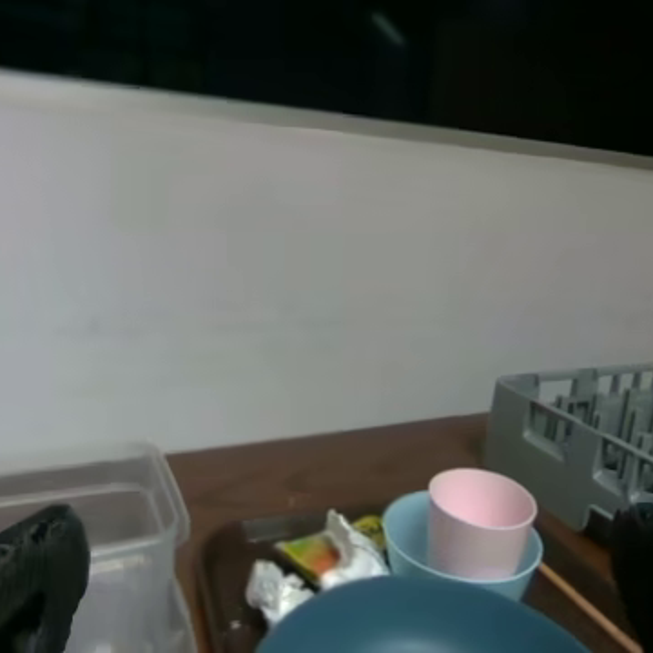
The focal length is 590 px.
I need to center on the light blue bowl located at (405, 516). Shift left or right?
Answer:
Right.
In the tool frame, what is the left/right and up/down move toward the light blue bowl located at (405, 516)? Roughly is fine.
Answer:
48 millimeters right; 276 millimeters down.
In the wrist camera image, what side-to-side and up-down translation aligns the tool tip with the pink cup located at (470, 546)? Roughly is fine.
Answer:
82 millimeters right; 230 millimeters down.
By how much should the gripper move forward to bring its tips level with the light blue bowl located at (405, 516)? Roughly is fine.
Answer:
~293 millimeters.
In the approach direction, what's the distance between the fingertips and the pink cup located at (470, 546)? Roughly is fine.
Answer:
~216 millimeters.
